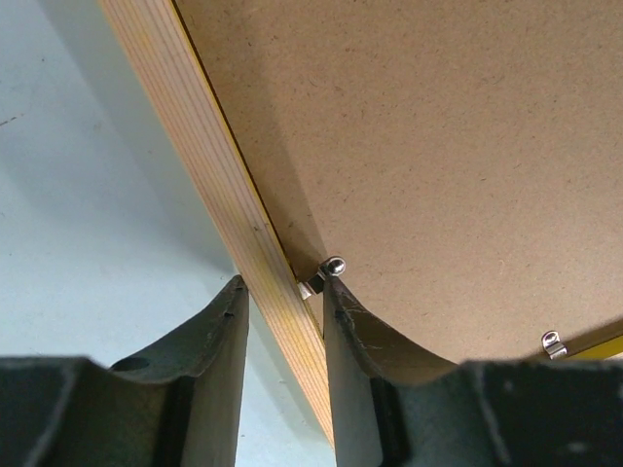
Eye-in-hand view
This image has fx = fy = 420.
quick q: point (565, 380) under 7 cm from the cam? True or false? true
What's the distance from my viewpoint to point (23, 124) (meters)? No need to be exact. 0.12 m
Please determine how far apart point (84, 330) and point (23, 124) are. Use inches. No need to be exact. 3 in
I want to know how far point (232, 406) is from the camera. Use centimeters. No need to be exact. 11 cm
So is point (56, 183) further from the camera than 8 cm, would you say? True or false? true
